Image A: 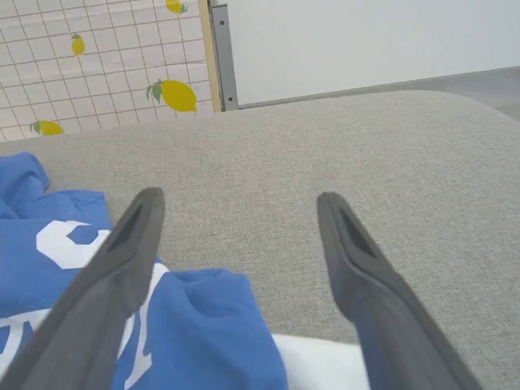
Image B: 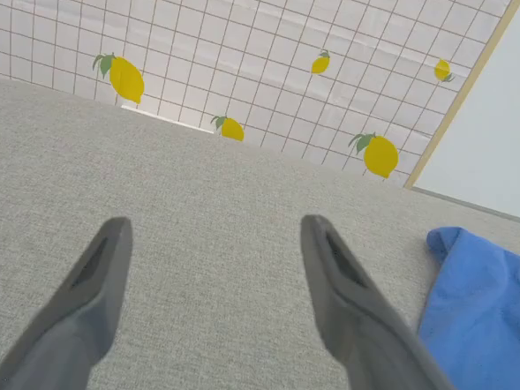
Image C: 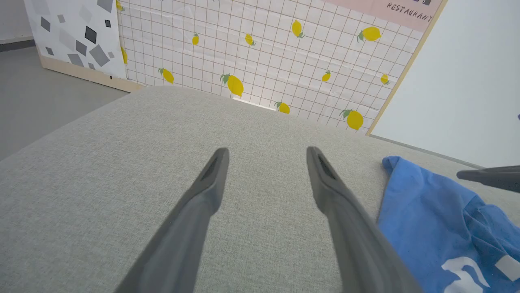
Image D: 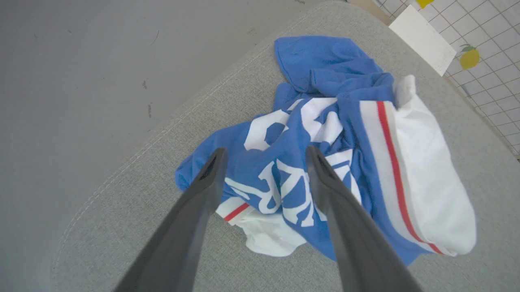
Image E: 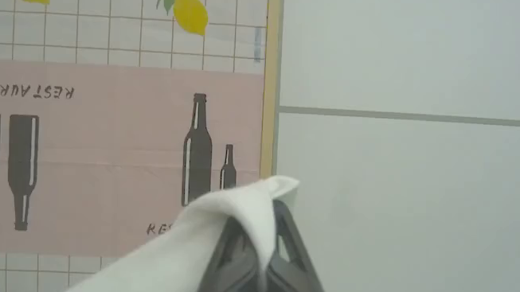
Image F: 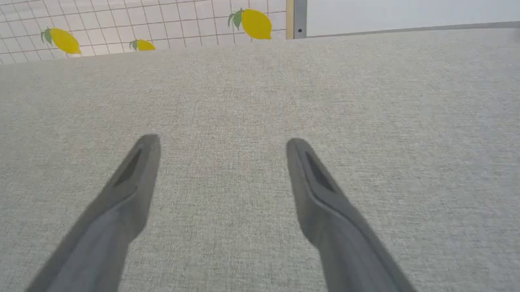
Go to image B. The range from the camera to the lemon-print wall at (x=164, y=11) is 32.9 in.
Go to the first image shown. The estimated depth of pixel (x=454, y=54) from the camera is 45.8 in.
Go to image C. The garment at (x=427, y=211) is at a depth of 9.7 in.
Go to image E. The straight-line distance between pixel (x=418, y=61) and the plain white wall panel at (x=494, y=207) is 12.7 in.
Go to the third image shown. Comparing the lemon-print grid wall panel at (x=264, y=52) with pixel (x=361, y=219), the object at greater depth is the lemon-print grid wall panel at (x=264, y=52).
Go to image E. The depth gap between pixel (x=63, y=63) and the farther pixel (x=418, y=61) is 4.7 in.
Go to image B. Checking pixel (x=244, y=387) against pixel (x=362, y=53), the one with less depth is pixel (x=244, y=387).
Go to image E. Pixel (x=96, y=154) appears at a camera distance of 24.1 in.
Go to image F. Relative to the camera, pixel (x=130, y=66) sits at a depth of 13.8 in.
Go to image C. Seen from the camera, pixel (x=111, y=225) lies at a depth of 6.7 in.
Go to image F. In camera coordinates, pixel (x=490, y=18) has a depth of 40.4 in.
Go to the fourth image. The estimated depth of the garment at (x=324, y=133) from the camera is 5.8 in.
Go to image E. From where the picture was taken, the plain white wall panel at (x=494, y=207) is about 30.3 in away.
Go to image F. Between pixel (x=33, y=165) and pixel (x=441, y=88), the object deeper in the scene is pixel (x=441, y=88).
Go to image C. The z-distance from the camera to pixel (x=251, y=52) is 33.1 in.
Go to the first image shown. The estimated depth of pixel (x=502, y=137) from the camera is 15.2 in.
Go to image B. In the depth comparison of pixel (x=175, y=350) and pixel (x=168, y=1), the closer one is pixel (x=175, y=350).
